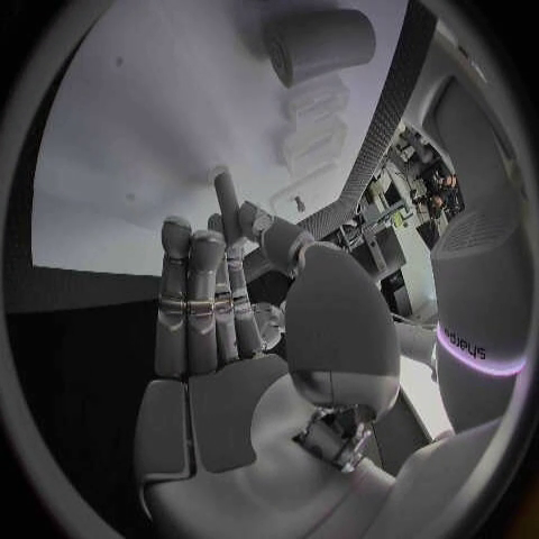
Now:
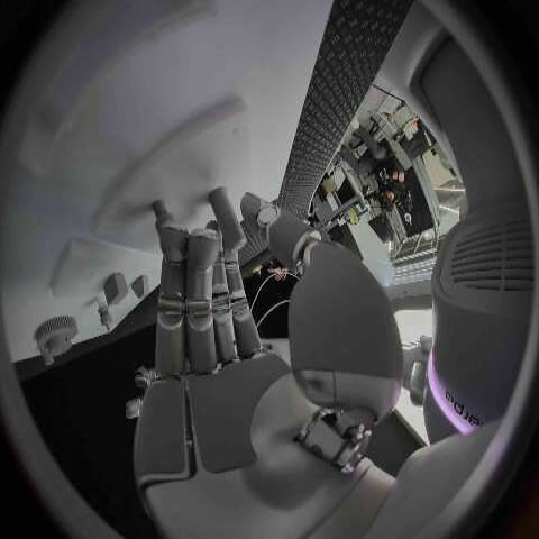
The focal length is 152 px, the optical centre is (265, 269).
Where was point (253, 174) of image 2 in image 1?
[331, 179]
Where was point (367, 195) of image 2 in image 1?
[415, 200]
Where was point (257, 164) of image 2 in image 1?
[334, 174]
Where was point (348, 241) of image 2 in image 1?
[391, 244]
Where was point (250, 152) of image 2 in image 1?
[333, 168]
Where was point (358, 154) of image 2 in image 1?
[406, 156]
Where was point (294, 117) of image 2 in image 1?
[355, 151]
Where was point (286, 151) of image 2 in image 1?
[349, 167]
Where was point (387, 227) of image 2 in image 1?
[435, 234]
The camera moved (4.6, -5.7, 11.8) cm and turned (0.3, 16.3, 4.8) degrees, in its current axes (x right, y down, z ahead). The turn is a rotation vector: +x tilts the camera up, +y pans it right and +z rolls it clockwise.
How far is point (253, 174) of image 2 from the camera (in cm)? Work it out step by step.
Same point in image 1: (331, 179)
Lens distortion: too large to triangulate
Depth ≈ 13.6 cm
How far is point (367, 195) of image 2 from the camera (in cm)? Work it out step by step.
Same point in image 1: (415, 200)
Lens distortion: too large to triangulate
Depth ≈ 201.0 cm
